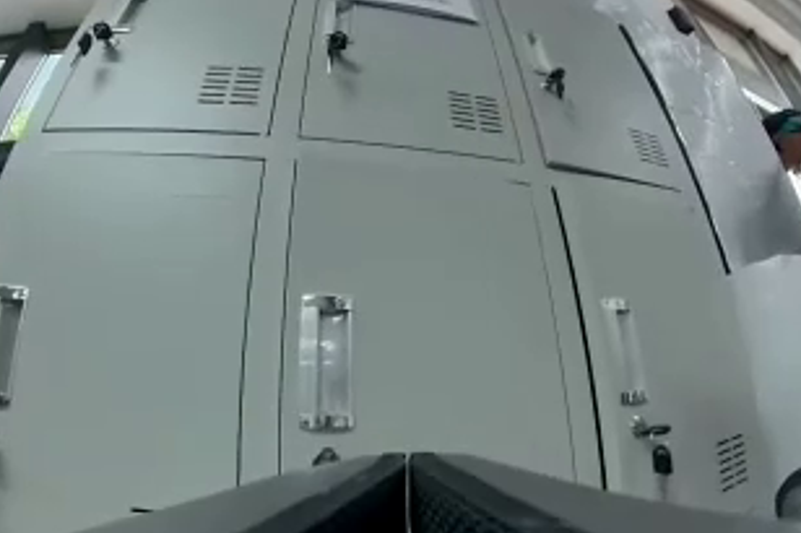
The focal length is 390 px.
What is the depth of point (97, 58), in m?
0.368
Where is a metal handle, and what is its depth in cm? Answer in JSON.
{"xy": [328, 365], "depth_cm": 30.1}
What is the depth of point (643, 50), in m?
0.689
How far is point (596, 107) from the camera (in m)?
0.527
